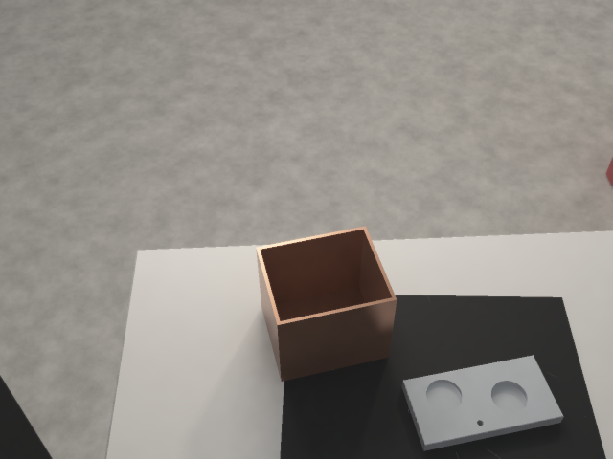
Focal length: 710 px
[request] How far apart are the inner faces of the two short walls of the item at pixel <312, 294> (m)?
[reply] ~0.089 m
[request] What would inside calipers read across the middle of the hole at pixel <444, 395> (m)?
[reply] ~0.029 m
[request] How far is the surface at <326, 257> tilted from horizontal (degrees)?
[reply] ~90 degrees
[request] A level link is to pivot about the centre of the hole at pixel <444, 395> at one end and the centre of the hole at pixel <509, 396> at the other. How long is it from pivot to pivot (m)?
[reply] ~0.052 m
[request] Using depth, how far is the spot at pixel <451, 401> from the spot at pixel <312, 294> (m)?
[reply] ~0.156 m
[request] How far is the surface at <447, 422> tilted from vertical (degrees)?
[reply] ~90 degrees
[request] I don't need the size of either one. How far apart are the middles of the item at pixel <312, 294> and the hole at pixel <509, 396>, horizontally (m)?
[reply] ~0.164 m
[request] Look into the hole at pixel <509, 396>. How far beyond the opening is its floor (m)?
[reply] ~0.006 m
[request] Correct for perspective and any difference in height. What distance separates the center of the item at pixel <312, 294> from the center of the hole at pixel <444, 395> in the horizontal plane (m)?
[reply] ~0.119 m
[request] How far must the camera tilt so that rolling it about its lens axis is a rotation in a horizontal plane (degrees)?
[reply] ~43 degrees
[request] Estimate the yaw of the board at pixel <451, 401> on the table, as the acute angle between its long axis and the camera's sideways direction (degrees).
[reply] ~12 degrees
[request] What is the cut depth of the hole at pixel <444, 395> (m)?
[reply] ~0.004 m
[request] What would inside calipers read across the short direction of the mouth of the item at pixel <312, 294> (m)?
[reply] ~0.075 m
